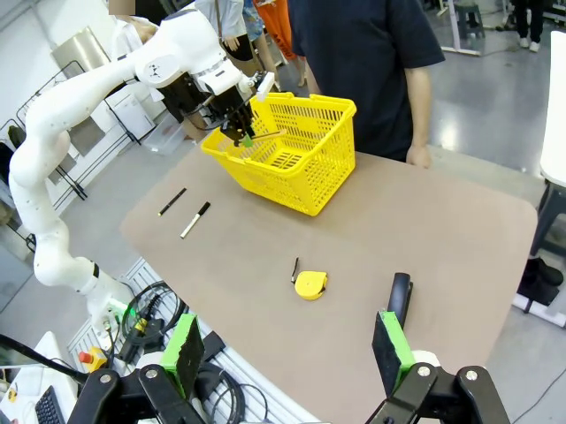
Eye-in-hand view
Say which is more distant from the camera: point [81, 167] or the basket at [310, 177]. Point [81, 167]
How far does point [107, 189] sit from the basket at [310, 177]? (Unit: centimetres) 362 centimetres
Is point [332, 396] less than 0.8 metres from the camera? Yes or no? Yes
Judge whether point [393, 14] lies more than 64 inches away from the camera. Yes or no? No
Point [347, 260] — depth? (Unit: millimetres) 663 millimetres
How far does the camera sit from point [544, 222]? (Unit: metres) 1.12 metres
